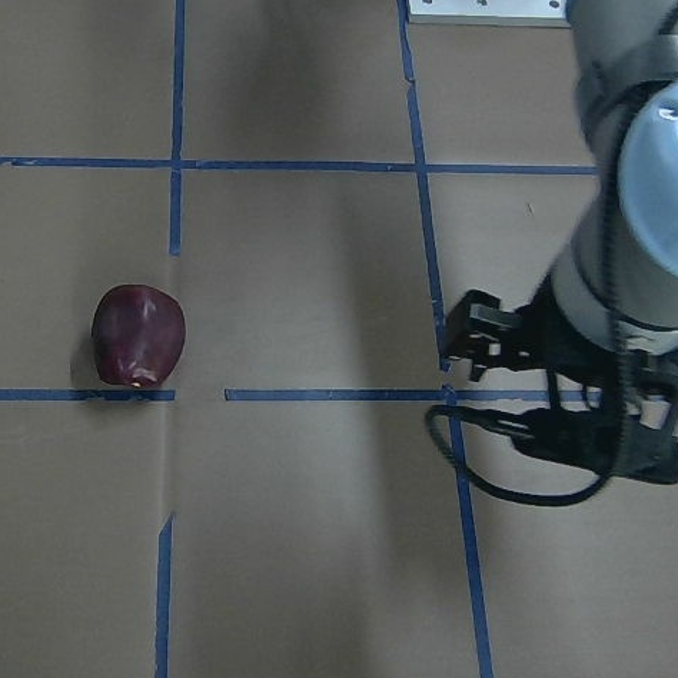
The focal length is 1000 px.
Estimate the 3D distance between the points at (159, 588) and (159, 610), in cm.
1.6
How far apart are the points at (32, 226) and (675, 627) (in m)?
0.643
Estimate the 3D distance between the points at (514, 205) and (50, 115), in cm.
46.4
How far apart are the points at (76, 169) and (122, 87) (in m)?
0.107
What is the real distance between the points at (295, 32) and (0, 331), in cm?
44.7
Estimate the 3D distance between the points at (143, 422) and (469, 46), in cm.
53.4
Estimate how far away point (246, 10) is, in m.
1.076
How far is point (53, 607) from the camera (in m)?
0.765
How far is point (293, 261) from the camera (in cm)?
92.4
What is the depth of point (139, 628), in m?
0.756
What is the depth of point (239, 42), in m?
1.050
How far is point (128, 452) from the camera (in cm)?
82.6
